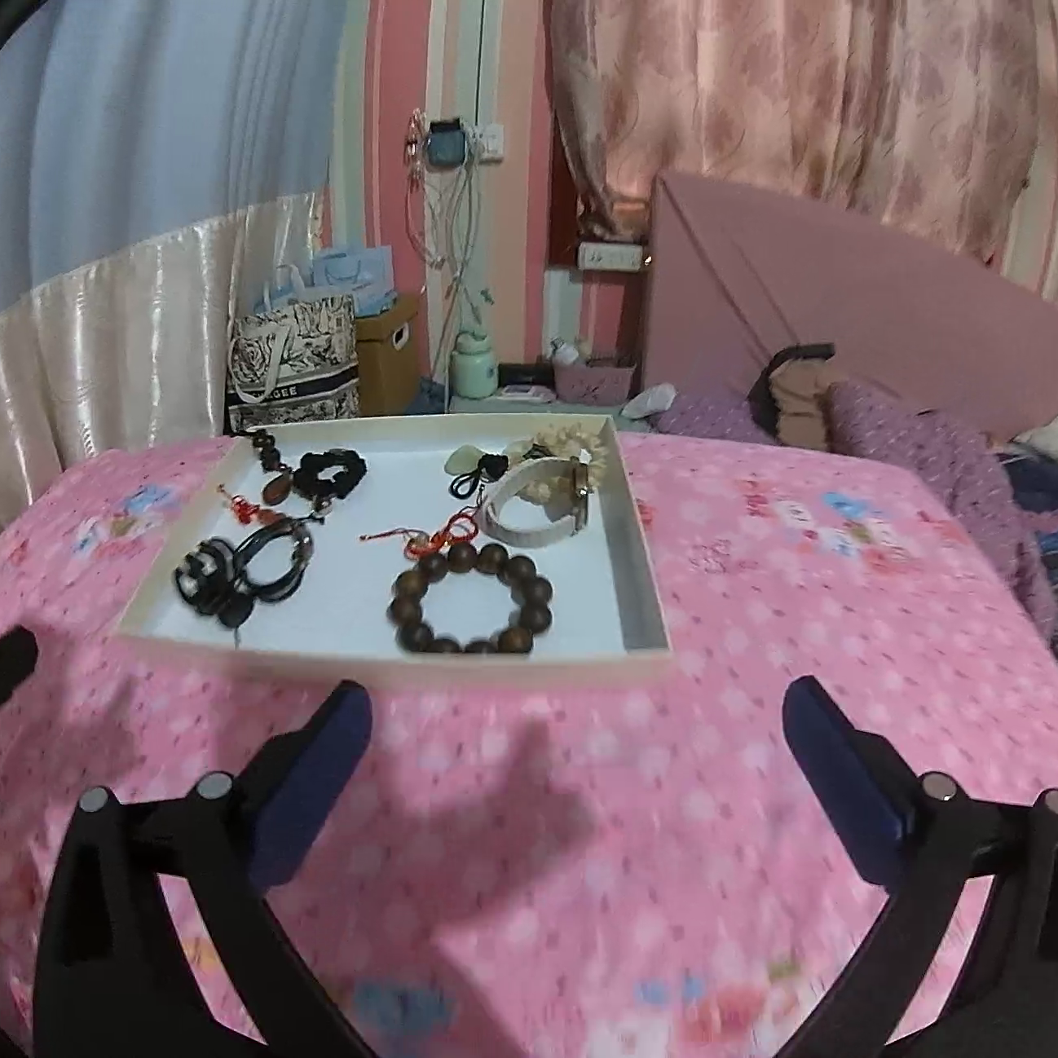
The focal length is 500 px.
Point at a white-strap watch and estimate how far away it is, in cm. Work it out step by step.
Position in the image: (534, 471)
Endpoints: (482, 503), (588, 503)
Size in the image = 588 − 482 = 106 px
Actual size ≈ 7.0 cm
Depth = focal length × actual size ÷ size in the image = 500 × 7.0 ÷ 106 = 33.0 cm
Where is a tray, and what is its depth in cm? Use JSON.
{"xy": [335, 629], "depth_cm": 27.2}
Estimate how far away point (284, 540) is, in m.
0.33
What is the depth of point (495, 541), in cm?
34.0
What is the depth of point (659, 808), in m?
0.21
